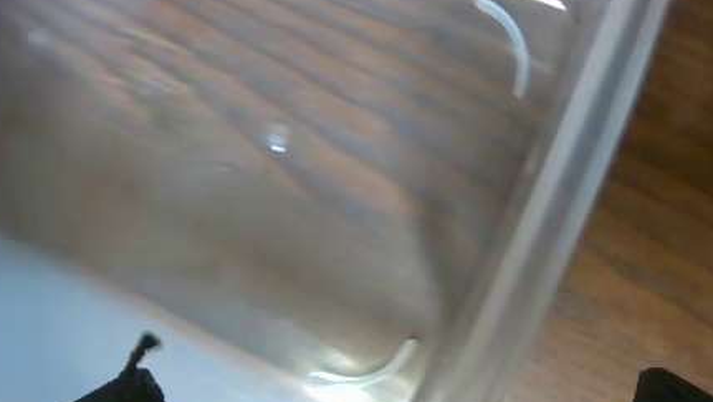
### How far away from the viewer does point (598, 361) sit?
16 cm

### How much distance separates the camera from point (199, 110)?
21 cm

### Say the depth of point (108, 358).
21 cm

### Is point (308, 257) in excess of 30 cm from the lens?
no

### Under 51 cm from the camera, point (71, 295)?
yes

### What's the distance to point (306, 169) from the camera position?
20 cm

